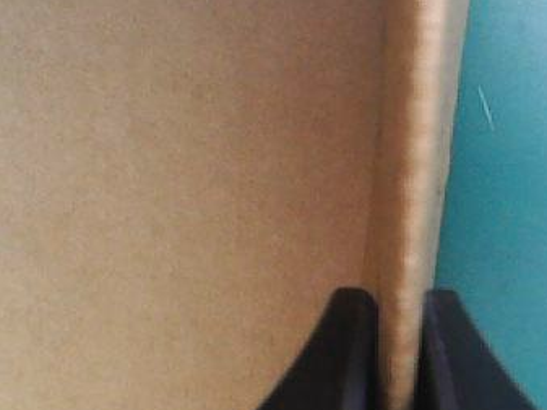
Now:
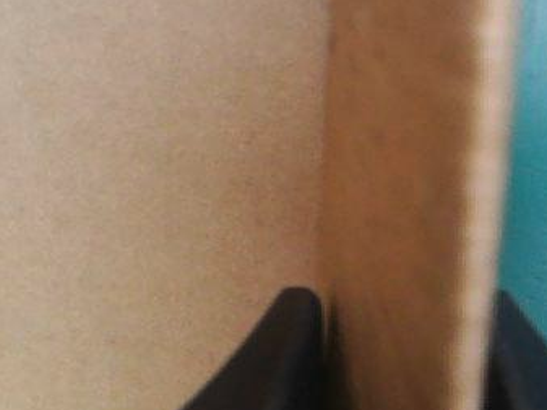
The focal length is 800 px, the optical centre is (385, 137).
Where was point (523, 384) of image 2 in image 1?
on the gripper
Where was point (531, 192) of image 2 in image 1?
out of view
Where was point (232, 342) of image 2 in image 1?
[313, 318]
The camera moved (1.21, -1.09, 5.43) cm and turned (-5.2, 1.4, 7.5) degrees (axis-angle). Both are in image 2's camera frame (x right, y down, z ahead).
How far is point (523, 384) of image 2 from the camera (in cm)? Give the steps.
In image 1: it moves with the camera, so can't triangulate
Depth ≈ 9.1 cm
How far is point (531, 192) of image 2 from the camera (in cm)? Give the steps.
In image 1: out of view, so can't triangulate
Depth ≈ 15.8 cm
